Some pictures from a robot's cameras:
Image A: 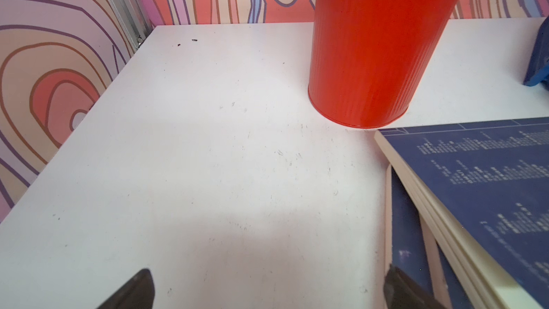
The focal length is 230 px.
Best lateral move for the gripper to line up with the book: right.
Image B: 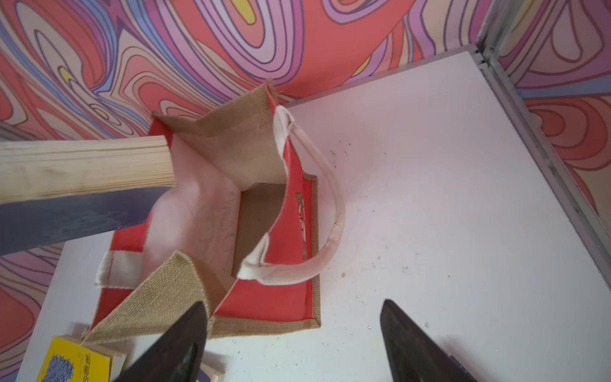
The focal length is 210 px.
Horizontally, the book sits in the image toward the left.
